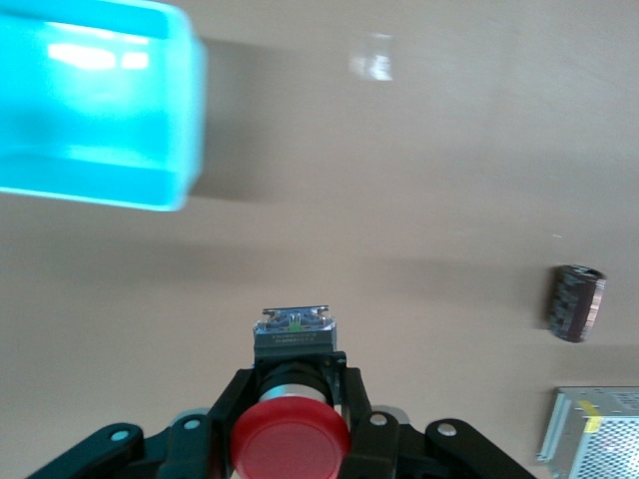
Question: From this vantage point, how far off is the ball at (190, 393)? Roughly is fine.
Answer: I can't tell, because I don't see any ball.

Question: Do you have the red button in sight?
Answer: yep

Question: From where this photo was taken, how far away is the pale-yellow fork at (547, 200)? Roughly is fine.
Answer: I'd need a view that shows the pale-yellow fork, and this one doesn't.

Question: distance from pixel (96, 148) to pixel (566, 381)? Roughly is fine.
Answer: About 46 cm apart.

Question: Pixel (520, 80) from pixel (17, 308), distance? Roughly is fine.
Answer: Just about 43 cm.

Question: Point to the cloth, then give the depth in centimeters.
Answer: I don't see any cloth in this image.

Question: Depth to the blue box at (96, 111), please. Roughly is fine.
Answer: About 27 cm.

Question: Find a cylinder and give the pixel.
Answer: (576, 302)

